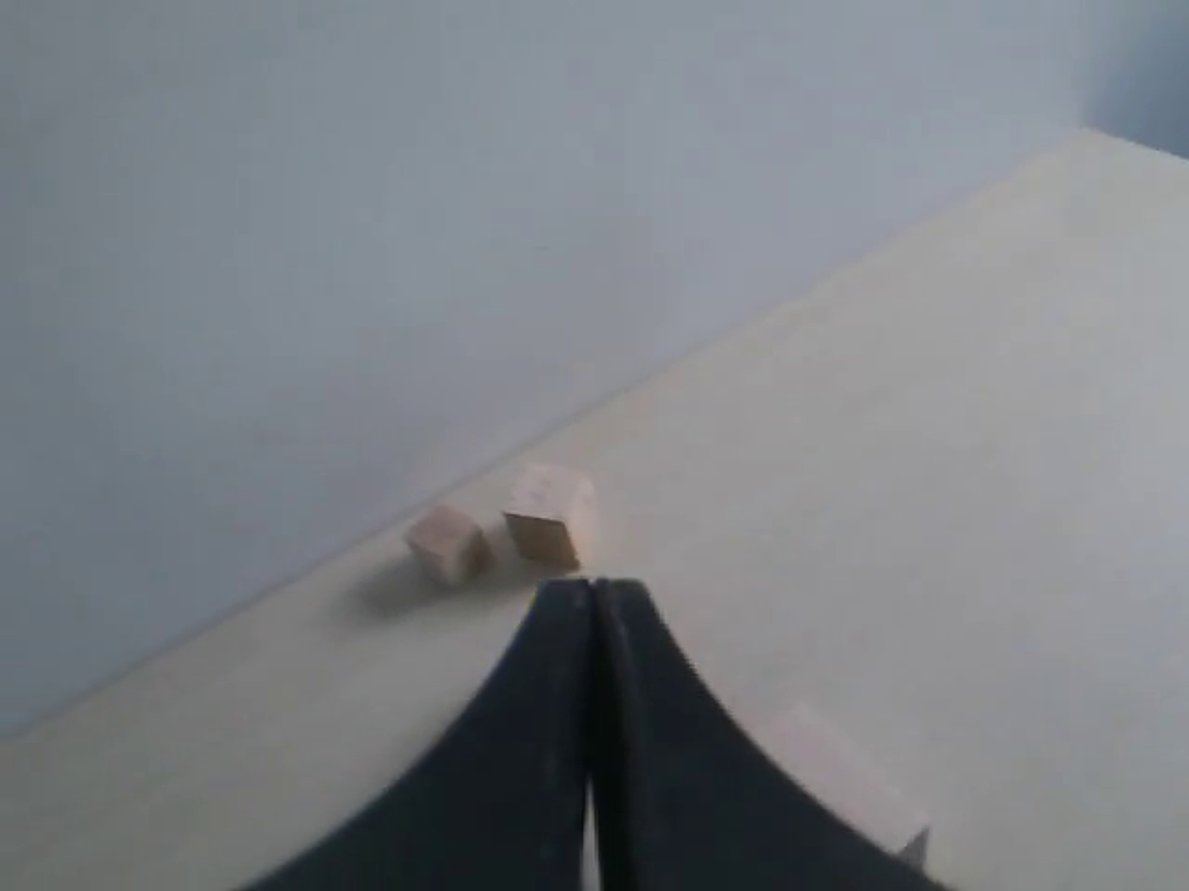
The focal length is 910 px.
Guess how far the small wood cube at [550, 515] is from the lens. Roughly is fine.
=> 64 cm.
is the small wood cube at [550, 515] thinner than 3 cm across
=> Nope.
